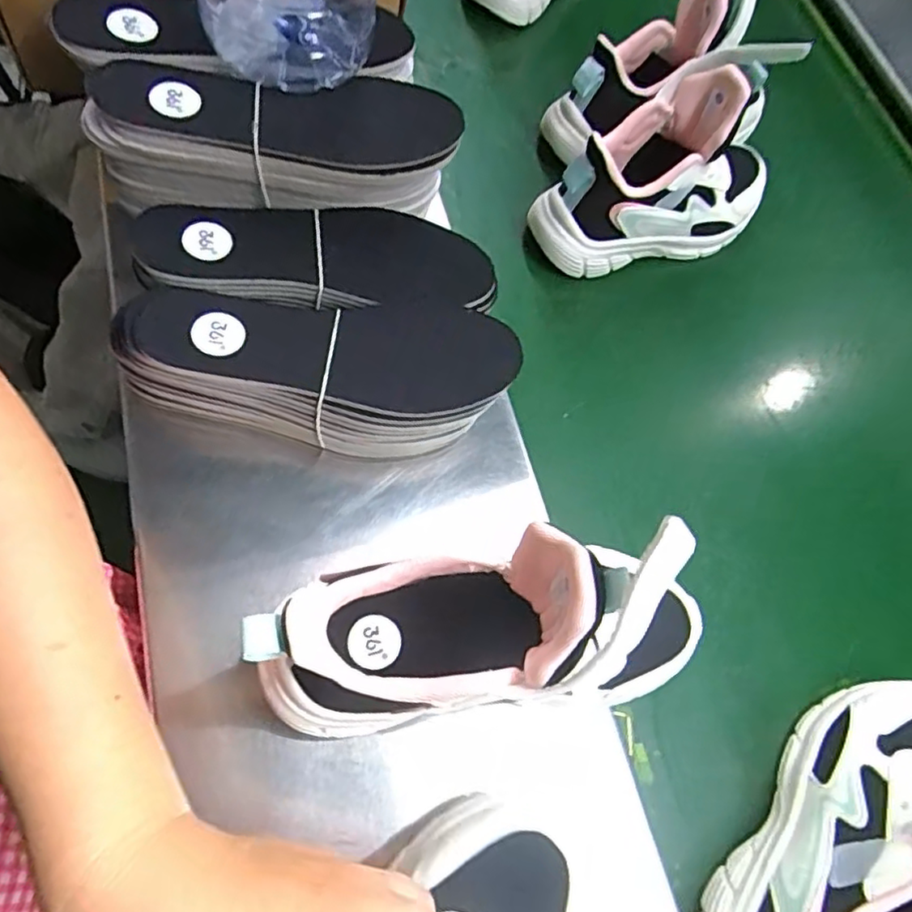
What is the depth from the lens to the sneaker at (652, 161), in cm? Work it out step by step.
Opposite edges: (533, 240), (811, 45)
True size across the line of sight ≈ 26.5 cm
Apparent size = √((811 − 533)² + (240 − 45)²) = 340 px
Focal length ≈ 640 px
Depth = focal length × true size ÷ apparent size = 640 × 26.5 ÷ 340 = 49.9 cm
